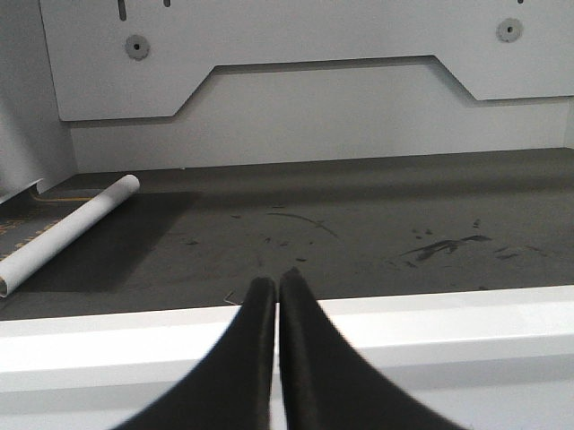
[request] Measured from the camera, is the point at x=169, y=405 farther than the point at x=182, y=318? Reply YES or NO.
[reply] NO
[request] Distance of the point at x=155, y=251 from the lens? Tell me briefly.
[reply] Around 0.581 m.
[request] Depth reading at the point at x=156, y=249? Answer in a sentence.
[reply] That's 0.588 m.
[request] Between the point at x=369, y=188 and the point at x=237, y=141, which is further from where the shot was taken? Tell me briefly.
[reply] Probably the point at x=237, y=141.
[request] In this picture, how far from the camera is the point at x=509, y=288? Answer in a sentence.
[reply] Its depth is about 0.443 m.
